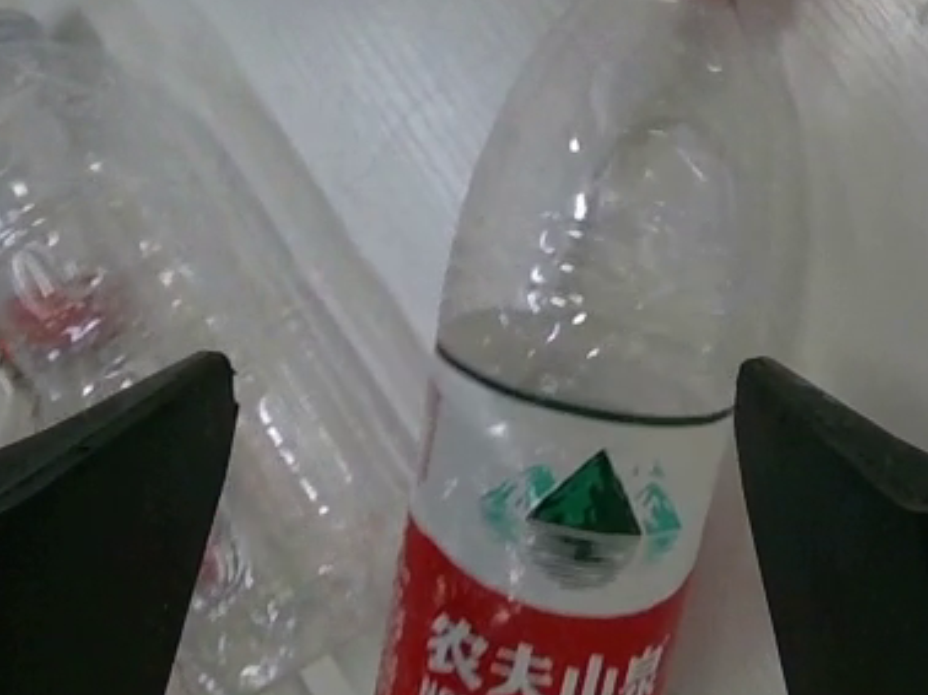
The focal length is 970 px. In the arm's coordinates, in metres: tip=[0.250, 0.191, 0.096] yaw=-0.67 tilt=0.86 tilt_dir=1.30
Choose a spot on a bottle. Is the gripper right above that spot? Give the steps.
Bottle: pixel (607, 266)
Spot straight below the gripper: (554, 343)
Gap right in the picture ≈ 0.007 m
Gap up in the picture ≈ 0.013 m
Picture right, in the arm's axes = (cos(yaw), sin(yaw)) = (cos(-0.67), sin(-0.67)) = (0.784, -0.621)
Picture up, in the arm's axes = (-sin(yaw), cos(yaw)) = (0.621, 0.784)
Move = gap right · picture right + gap up · picture up = 0.007 · (0.784, -0.621) + 0.013 · (0.621, 0.784) = (0.014, 0.006) m
Target = tip + move = (0.250, 0.191) + (0.014, 0.006) = (0.264, 0.197) m
Length of the move = √(0.014² + 0.006²) = 0.015 m
Lined up (within 0.02 m)? 0.015 < 0.02, so yes
